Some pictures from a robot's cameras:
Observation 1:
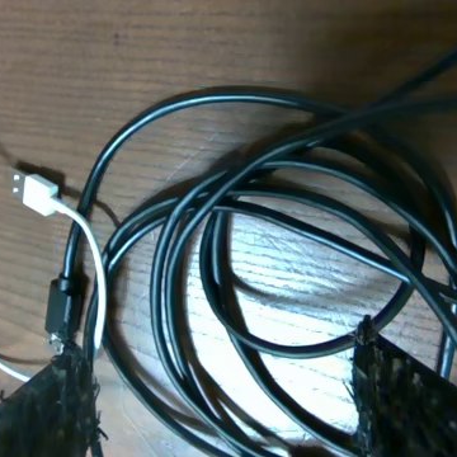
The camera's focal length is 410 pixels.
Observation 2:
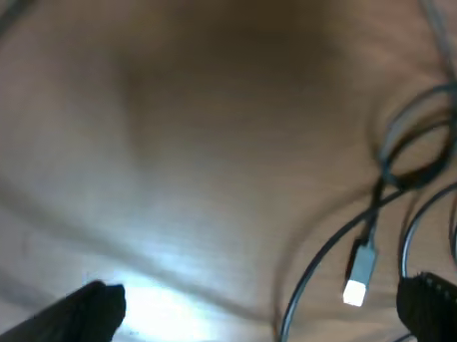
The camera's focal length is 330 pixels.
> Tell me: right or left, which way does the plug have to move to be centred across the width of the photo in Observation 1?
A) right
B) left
A
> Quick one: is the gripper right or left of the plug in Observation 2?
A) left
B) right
A
